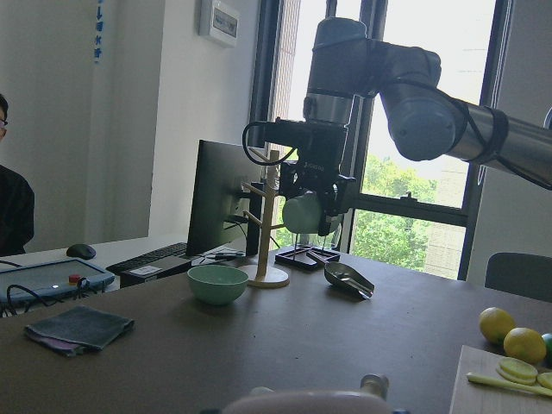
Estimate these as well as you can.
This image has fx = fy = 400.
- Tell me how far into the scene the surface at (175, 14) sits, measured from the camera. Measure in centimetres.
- 239.1 centimetres.
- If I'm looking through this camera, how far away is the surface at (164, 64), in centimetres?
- 239.2 centimetres.
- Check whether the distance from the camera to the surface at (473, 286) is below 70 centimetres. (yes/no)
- No.
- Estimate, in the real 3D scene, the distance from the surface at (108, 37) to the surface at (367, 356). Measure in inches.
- 96.8 inches.
